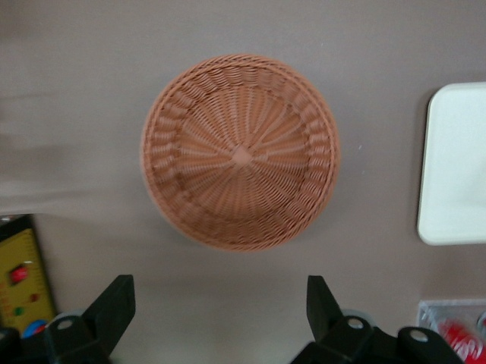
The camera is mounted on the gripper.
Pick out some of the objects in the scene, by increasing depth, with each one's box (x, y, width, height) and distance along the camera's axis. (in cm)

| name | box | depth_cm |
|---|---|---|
| red soda can | [437, 318, 49, 46] | 46.6 |
| brown wicker basket | [141, 55, 198, 196] | 47.8 |
| yellow control box | [0, 215, 56, 122] | 48.6 |
| white plastic tray | [418, 83, 68, 162] | 50.6 |
| clear plastic container | [418, 300, 68, 64] | 51.4 |

